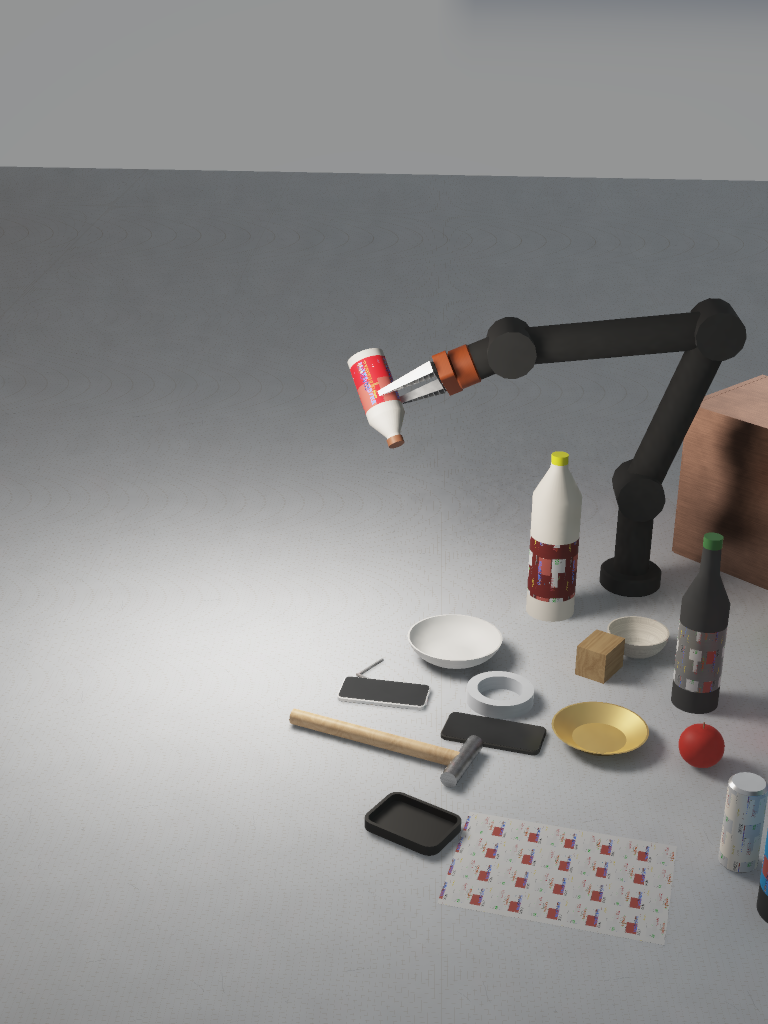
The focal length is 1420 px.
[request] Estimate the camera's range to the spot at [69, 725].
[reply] It's 2.26 meters away.
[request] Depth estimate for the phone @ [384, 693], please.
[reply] Depth: 2.34 meters.
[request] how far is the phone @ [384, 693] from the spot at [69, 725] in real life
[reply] Estimated: 0.51 meters.
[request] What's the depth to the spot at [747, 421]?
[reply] I'd say 2.65 meters.
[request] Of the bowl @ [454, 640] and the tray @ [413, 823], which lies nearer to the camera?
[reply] Should be the tray.
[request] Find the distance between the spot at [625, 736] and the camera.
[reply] That's 2.24 meters.
